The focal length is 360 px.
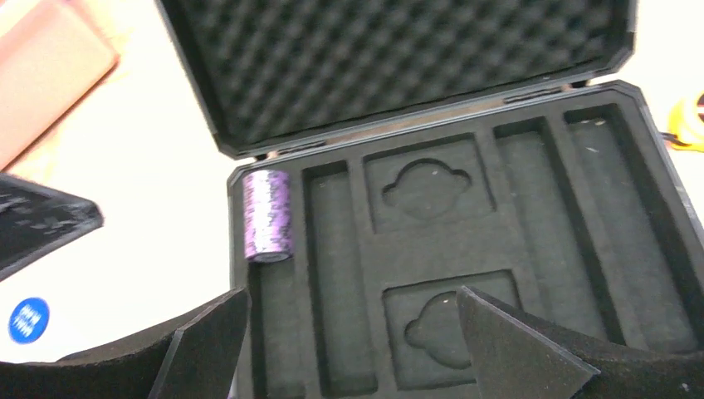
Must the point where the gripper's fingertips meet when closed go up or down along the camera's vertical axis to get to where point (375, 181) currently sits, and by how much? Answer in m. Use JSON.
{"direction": "up", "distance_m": 0.054}

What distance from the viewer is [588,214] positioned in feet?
0.795

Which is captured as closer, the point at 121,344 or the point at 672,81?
the point at 121,344

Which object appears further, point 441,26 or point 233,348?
point 441,26

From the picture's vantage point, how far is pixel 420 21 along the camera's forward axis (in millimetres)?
279

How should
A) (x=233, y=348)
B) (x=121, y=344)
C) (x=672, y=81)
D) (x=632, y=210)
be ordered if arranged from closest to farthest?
(x=121, y=344), (x=233, y=348), (x=632, y=210), (x=672, y=81)

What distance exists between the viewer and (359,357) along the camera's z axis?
0.268m

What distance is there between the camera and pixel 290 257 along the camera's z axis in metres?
0.298

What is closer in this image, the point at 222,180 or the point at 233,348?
the point at 233,348

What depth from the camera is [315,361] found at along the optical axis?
256 mm

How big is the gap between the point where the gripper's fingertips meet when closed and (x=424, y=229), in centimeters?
13.0

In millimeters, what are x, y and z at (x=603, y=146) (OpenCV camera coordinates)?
(190, -44, 275)

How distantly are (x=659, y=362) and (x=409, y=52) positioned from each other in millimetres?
278

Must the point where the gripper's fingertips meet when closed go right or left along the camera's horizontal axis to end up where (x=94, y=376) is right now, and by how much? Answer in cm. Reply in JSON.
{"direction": "left", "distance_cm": 4.1}

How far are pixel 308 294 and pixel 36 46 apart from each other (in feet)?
1.321

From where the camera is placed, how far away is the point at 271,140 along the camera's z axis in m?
0.321

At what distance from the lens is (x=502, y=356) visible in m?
0.101

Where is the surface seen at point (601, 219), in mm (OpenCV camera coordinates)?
(163, 11, 240)

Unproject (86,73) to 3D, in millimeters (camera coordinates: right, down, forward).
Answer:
(-334, -160, 438)

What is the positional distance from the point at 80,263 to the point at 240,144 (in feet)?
0.782

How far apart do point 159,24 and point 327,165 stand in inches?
13.96

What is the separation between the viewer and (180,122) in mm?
414

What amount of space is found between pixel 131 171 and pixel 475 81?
37.8 cm

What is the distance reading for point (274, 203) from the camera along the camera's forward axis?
28.6 centimetres

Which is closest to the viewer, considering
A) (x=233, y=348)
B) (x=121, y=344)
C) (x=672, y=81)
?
(x=121, y=344)

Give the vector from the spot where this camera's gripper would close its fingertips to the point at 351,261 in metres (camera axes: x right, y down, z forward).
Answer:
(-0.003, 0.010, 0.145)

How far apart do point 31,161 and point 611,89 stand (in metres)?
0.625
